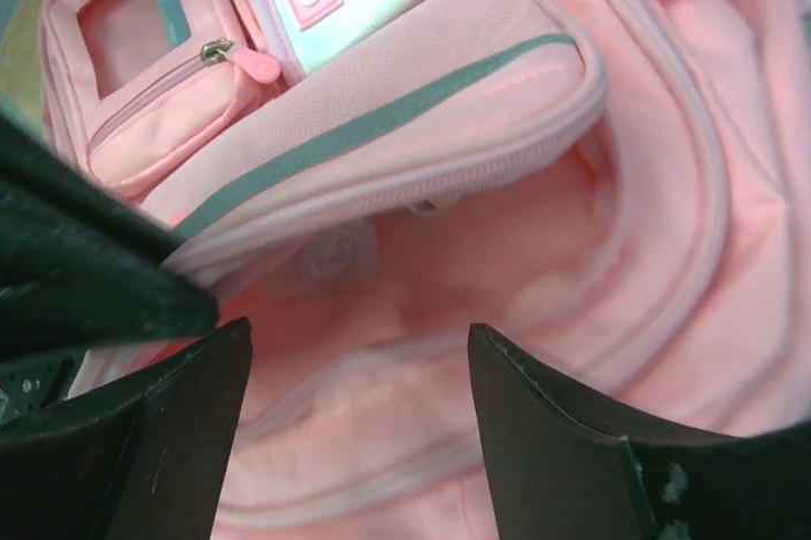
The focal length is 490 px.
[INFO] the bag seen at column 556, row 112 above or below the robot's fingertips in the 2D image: above
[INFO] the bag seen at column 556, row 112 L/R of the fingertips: right
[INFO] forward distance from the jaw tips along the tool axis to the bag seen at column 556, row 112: 26 mm
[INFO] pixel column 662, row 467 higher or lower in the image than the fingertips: lower
